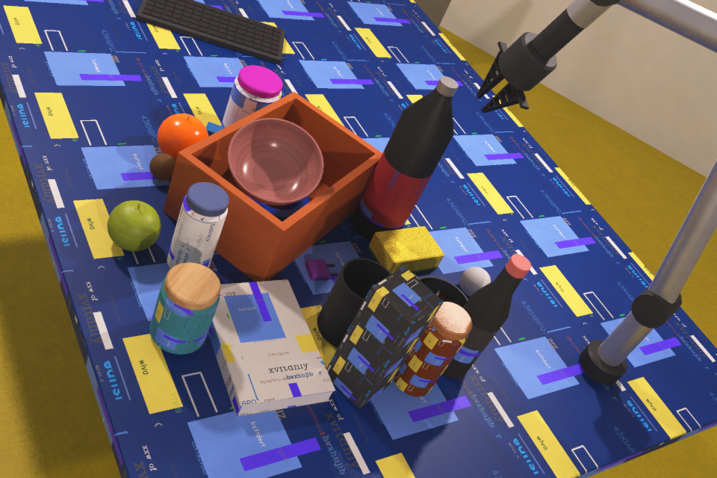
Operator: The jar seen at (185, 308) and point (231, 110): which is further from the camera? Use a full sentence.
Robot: Looking at the jar seen at (185, 308) and point (231, 110), the one further back is point (231, 110).
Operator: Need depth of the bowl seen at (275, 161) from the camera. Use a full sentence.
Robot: The bowl seen at (275, 161) is at a depth of 1.22 meters.
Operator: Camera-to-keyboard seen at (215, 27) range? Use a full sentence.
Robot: The photo places the keyboard seen at (215, 27) at a depth of 1.62 meters.
